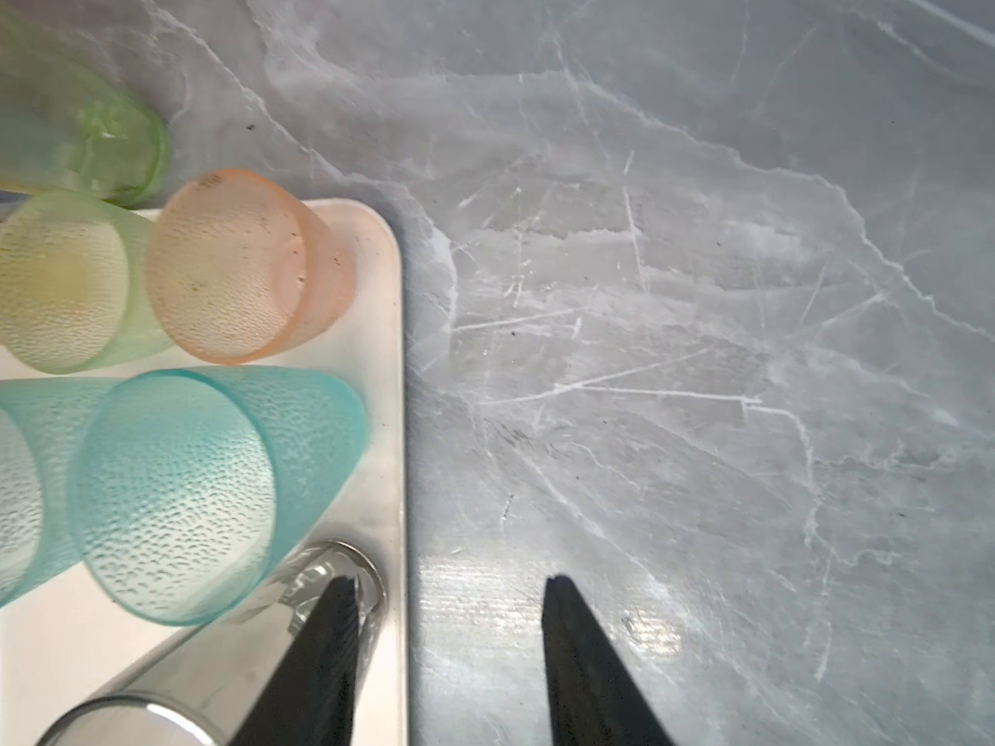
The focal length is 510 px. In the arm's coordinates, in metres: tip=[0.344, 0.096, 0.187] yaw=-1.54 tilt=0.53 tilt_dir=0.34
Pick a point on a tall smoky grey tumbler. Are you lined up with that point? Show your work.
Tall smoky grey tumbler: at (191, 657)
Going straight down, the gripper lands at: (511, 428)
Gap right in the picture ≈ -0.095 m
Gap up in the picture ≈ -0.049 m
Picture right, in the arm's axes = (cos(yaw), sin(yaw)) = (cos(-1.54), sin(-1.54)) = (0.031, -1.000)
Picture up, in the arm's axes = (-sin(yaw), cos(yaw)) = (1.000, 0.031)
Move = gap right * picture right + gap up * picture up = -0.095 * (0.031, -1.000) + (-0.049) * (1.000, 0.031) = (-0.052, 0.093) m
New position = tip + move = (0.344, 0.096) + (-0.052, 0.093) = (0.292, 0.189) m
Distance to move = sqrt((-0.052)^2 + 0.093^2) = 0.107 m
Lined up (within 0.02 m)? 0.107 >= 0.02, so no
